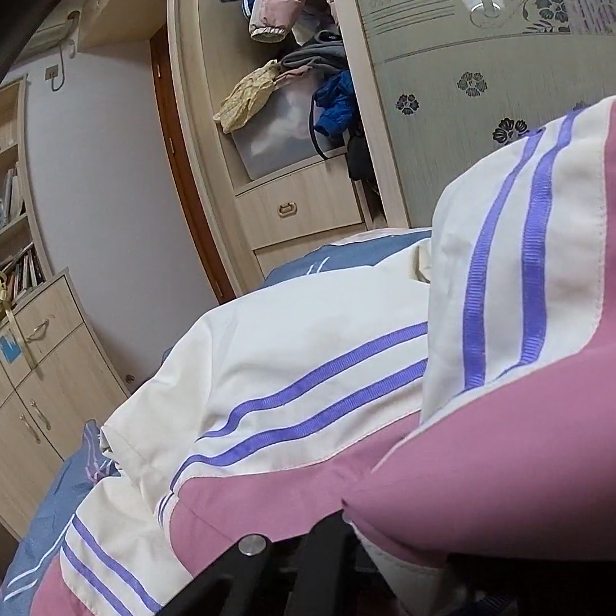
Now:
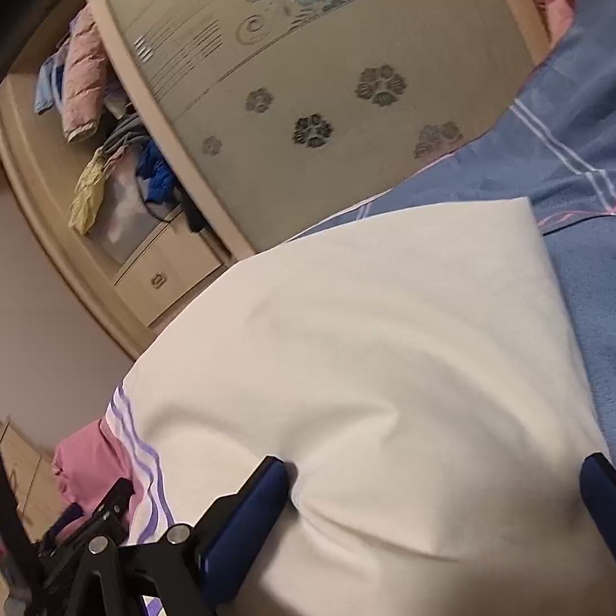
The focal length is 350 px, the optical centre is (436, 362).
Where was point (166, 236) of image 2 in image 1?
[317, 170]
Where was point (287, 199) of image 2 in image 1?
hidden
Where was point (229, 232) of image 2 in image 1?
[389, 194]
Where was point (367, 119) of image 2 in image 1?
hidden
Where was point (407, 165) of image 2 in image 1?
hidden
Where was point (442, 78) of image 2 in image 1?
out of view
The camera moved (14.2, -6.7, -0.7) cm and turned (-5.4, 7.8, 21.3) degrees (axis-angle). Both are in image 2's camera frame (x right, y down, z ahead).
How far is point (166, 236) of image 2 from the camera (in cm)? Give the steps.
In image 1: (317, 170)
Lens distortion: too large to triangulate
Depth ≈ 69.8 cm
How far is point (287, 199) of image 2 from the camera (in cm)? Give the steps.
In image 1: hidden, so can't triangulate
Depth ≈ 65.7 cm
